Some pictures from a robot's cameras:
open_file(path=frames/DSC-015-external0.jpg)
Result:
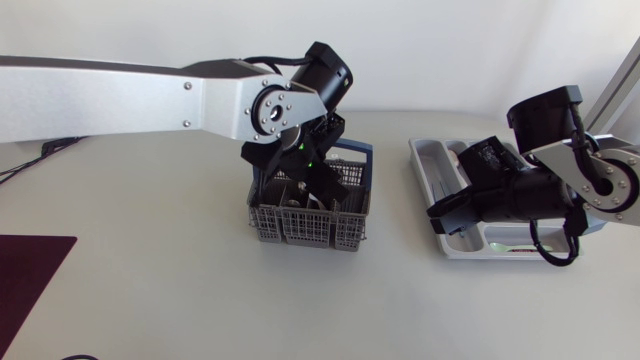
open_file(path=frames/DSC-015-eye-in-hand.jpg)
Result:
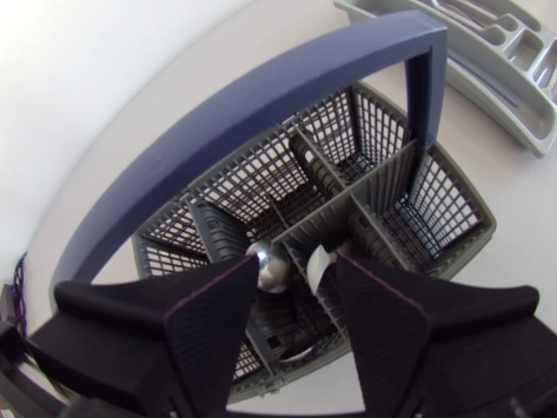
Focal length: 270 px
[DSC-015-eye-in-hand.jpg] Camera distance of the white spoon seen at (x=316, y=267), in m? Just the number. 0.142
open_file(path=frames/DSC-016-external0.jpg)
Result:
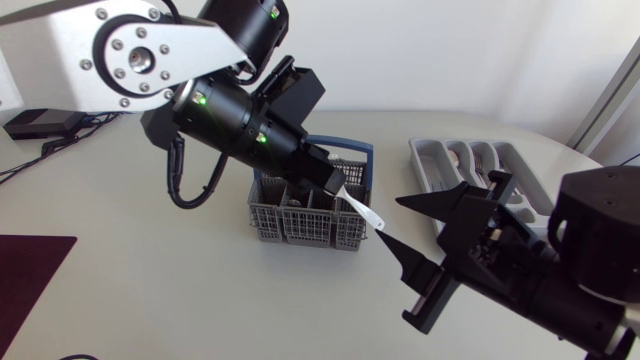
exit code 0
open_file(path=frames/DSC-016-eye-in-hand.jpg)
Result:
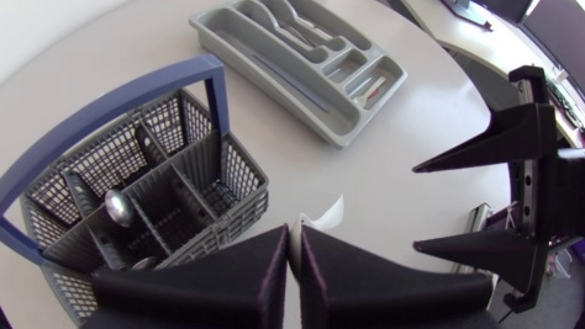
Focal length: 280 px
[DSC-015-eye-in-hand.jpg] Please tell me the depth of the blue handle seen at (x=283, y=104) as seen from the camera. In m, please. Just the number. 0.062
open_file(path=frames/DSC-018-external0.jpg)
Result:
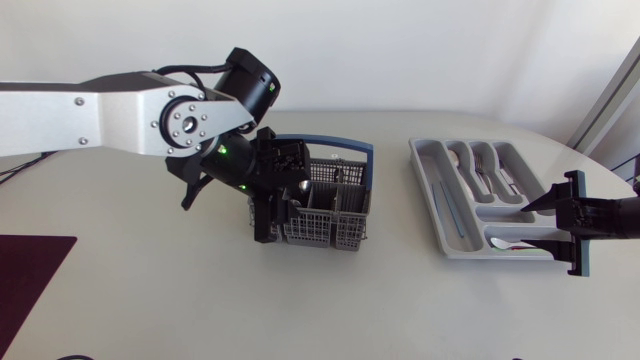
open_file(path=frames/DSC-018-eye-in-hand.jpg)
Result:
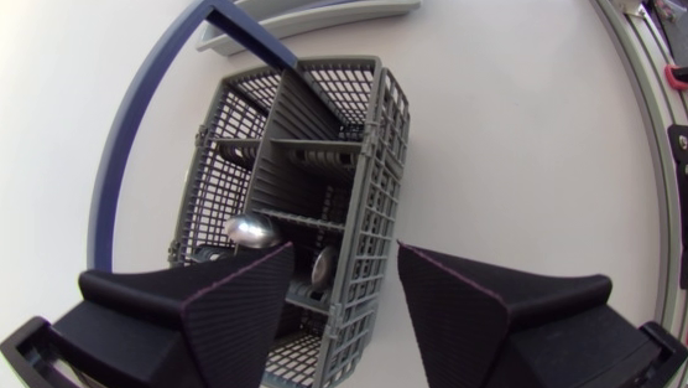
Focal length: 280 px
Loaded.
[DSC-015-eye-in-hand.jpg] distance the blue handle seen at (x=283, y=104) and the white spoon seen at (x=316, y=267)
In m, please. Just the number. 0.100
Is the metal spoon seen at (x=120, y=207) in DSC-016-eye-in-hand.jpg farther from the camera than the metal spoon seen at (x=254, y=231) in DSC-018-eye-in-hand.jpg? Yep
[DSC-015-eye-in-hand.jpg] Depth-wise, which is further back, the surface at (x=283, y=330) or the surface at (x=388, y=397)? surface at (x=283, y=330)
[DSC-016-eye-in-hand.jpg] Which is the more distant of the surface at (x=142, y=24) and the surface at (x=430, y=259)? surface at (x=142, y=24)
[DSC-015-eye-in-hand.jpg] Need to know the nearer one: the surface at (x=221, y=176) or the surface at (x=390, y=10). surface at (x=221, y=176)
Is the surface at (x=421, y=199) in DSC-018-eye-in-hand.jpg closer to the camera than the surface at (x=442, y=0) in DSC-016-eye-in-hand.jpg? Yep
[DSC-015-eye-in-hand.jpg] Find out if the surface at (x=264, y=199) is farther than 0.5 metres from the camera Nope
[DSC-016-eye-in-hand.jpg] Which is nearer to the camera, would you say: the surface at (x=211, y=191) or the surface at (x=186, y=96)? surface at (x=186, y=96)
